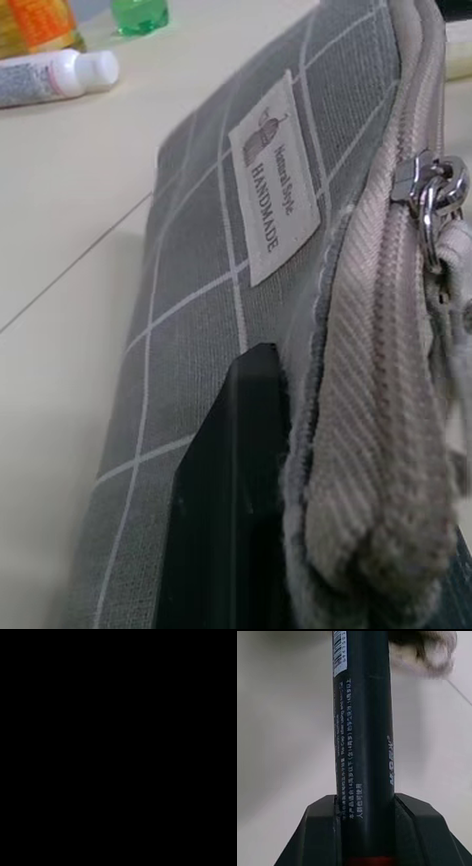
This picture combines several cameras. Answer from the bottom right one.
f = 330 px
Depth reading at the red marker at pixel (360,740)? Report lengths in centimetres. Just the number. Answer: 9.3
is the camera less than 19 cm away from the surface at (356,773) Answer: yep
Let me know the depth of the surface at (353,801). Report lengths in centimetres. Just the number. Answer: 8.9
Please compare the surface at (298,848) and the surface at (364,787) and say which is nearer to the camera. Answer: surface at (298,848)
